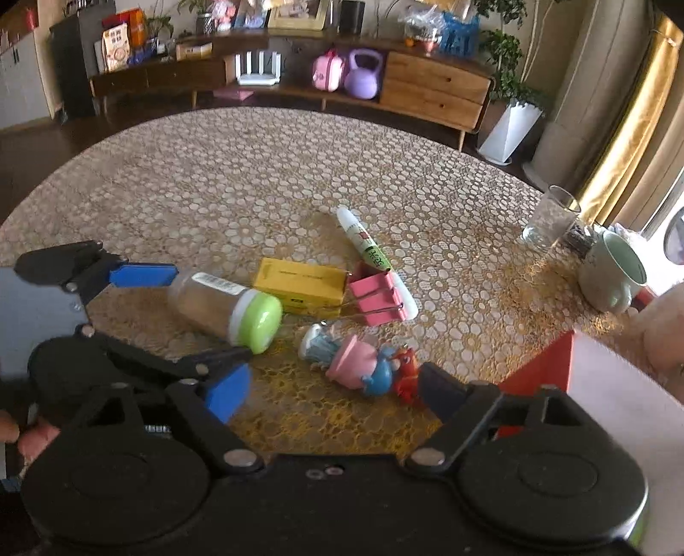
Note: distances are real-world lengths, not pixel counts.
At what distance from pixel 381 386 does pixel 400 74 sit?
1.502 m

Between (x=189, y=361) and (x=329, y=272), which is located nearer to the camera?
(x=189, y=361)

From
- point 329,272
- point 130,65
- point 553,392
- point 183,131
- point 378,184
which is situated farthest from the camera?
point 130,65

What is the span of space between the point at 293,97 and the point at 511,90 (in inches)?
45.79

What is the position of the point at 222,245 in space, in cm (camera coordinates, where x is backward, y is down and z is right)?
(-30.4, -4.7, -11.5)

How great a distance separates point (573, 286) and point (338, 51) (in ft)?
5.144

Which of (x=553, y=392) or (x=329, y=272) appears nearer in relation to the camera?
(x=553, y=392)

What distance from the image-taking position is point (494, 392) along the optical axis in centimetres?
8.2

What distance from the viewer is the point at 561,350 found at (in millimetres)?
151

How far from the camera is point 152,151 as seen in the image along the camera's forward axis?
408 millimetres

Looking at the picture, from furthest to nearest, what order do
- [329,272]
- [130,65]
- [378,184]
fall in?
[130,65] > [378,184] > [329,272]

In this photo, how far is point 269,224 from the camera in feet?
1.076

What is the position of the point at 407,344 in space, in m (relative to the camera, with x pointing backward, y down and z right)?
(-0.260, 0.044, 0.059)

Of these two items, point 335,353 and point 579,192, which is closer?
point 335,353

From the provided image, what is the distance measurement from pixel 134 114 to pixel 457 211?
86.04 inches

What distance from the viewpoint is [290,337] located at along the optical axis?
0.252m

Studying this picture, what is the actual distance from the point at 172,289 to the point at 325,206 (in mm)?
197

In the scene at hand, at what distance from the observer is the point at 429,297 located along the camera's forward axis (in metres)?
0.294

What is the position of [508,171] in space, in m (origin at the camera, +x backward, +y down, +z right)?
(-1.452, -0.653, 0.932)

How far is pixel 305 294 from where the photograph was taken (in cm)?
24.2

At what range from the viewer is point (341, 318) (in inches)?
10.33

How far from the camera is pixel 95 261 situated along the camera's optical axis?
0.172 metres

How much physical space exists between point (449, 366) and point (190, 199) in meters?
0.334
